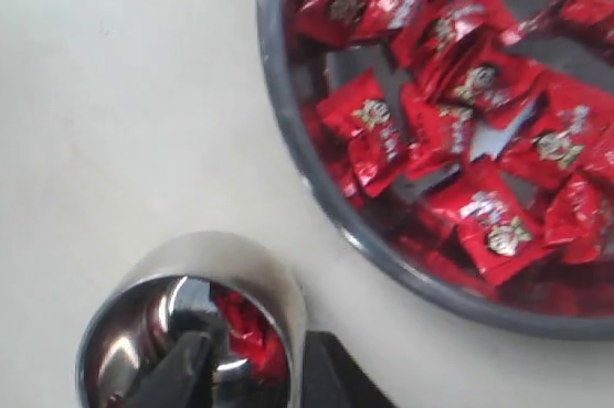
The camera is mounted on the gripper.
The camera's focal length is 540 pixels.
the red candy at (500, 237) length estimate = 4.1 cm
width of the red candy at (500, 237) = 2.5 cm
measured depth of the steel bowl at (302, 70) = 20.0 cm
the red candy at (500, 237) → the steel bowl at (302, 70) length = 9.9 cm
